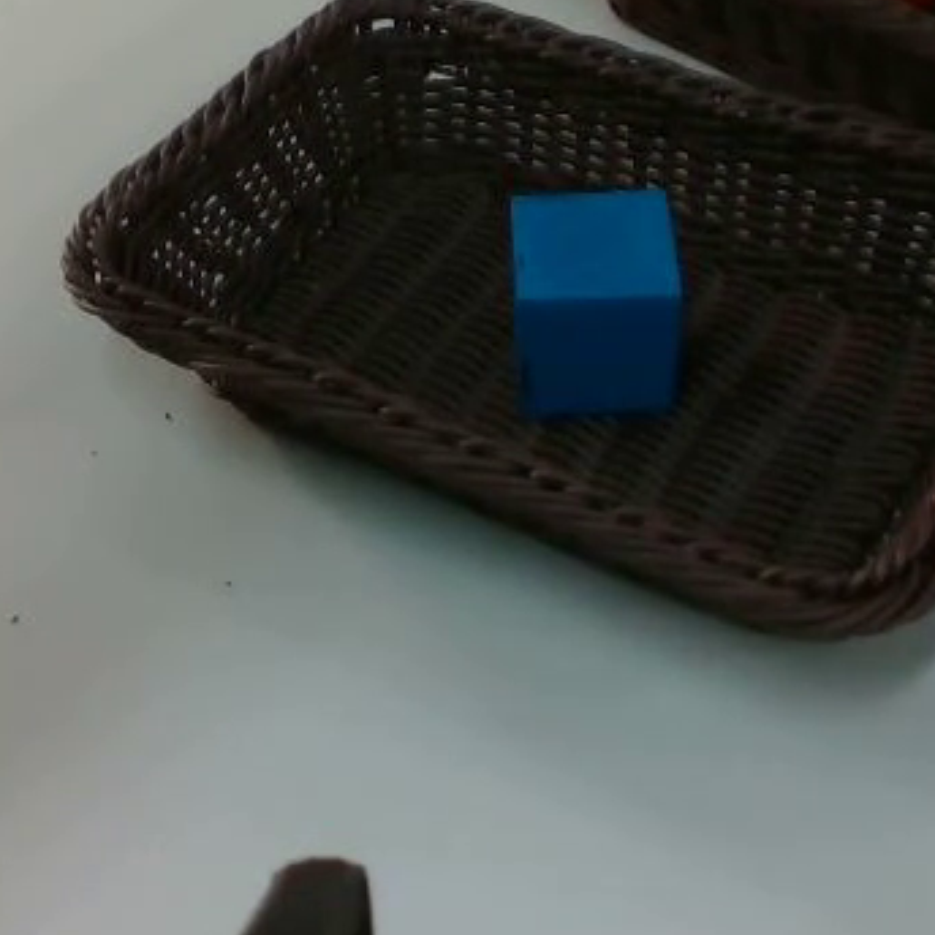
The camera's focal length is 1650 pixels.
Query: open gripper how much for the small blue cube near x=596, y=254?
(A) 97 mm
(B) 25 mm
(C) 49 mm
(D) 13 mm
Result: (C)
